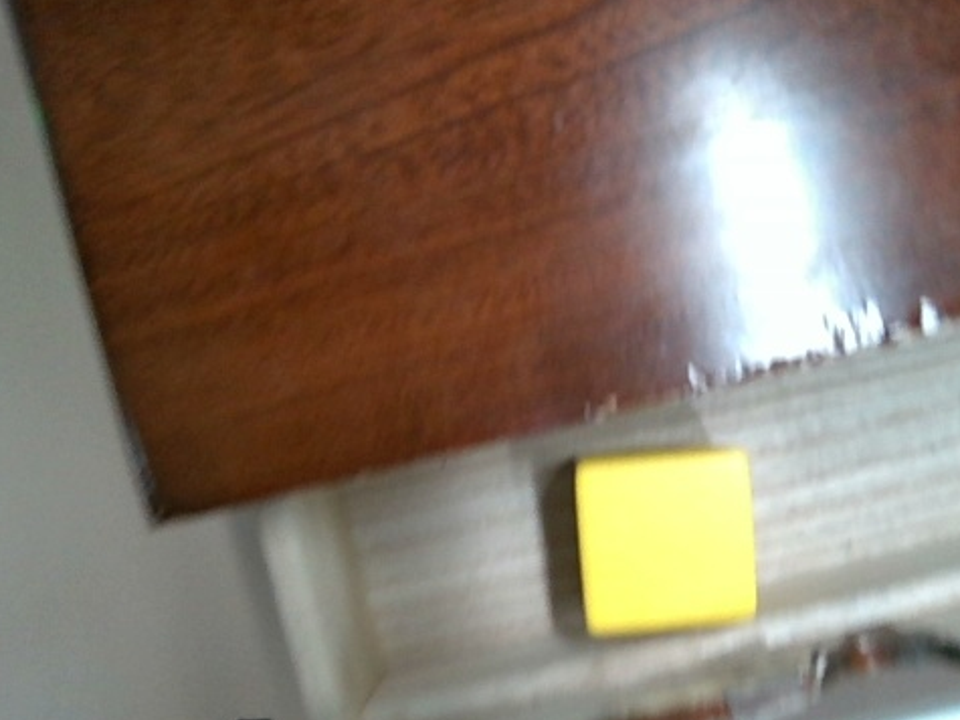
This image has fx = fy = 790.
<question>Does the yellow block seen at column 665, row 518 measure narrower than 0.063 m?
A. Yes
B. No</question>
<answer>A.</answer>
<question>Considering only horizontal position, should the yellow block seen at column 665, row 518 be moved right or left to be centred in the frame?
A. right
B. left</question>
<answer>B.</answer>
